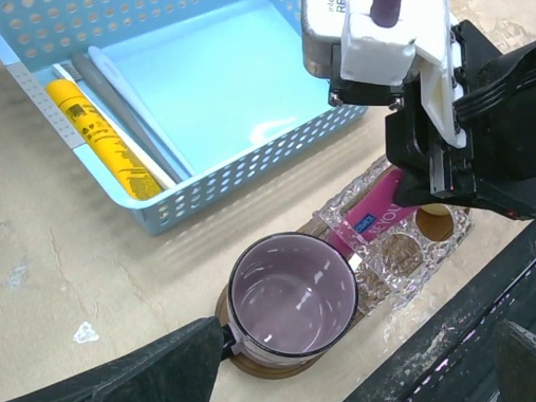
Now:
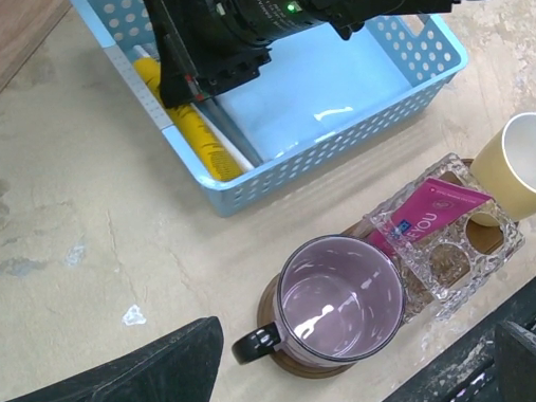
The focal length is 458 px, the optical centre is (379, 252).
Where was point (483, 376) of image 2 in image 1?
[447, 361]
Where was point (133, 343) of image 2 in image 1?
[86, 361]
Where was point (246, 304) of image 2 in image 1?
[202, 311]
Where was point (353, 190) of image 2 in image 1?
[304, 190]
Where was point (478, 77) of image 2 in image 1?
hidden
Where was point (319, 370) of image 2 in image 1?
[282, 370]
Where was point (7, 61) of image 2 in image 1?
out of view
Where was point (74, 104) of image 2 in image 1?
[4, 121]
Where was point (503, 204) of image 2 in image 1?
hidden
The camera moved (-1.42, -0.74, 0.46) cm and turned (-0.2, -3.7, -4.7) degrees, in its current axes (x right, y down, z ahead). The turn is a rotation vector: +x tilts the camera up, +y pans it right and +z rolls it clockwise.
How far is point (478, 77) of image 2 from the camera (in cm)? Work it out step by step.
Match in image 1: hidden, so can't triangulate
Depth by eye ≈ 56.9 cm
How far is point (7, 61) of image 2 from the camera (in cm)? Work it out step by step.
Match in image 1: out of view, so can't triangulate
Depth by eye ≈ 38.8 cm
